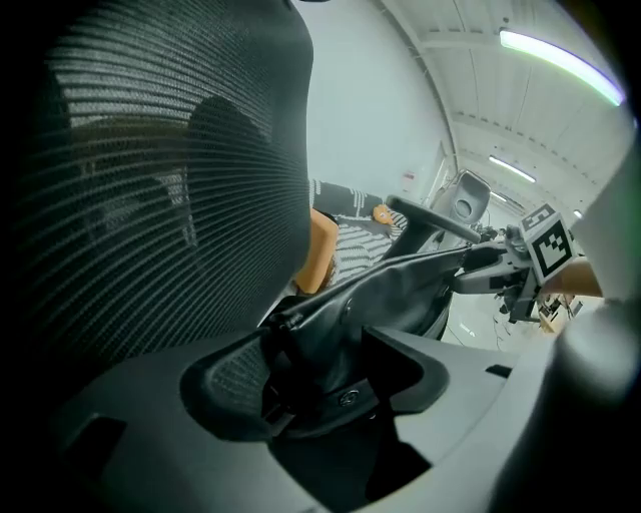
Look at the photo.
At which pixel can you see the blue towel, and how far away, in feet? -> No blue towel visible.
Between the spot at pixel (349,182) and the spot at pixel (341,118), which is at greater depth? -> The spot at pixel (349,182).
Does this frame include the bag? Yes or no? -> Yes.
Depth of the spot at pixel (341,154) from the viewer? -> Approx. 4.2 feet.
